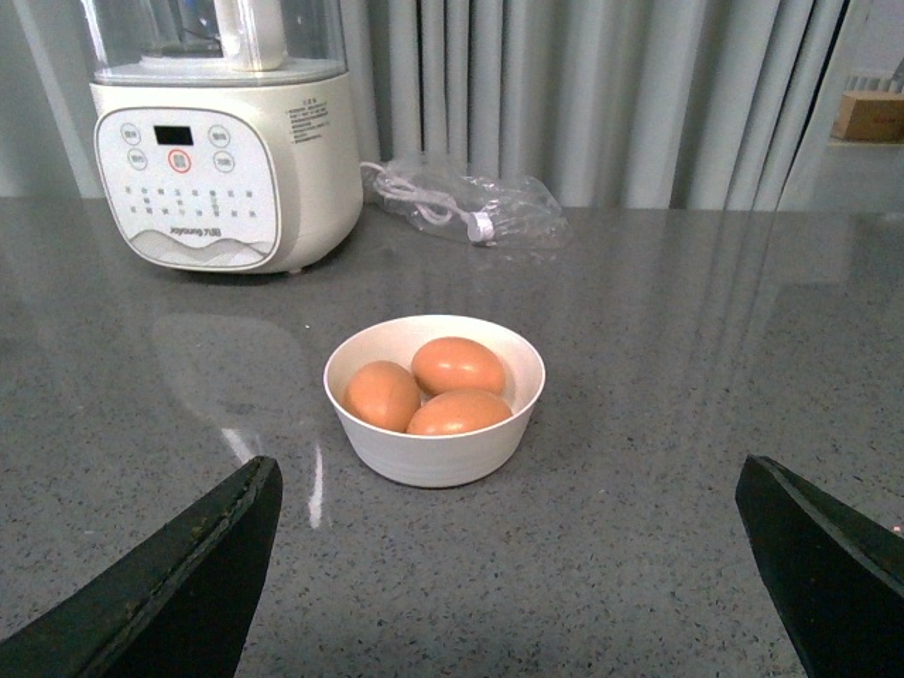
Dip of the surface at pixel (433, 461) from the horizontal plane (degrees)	76 deg
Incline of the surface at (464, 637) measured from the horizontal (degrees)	0 deg
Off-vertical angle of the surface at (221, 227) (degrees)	2 deg
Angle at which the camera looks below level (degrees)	31 deg
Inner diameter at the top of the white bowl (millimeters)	106 millimeters
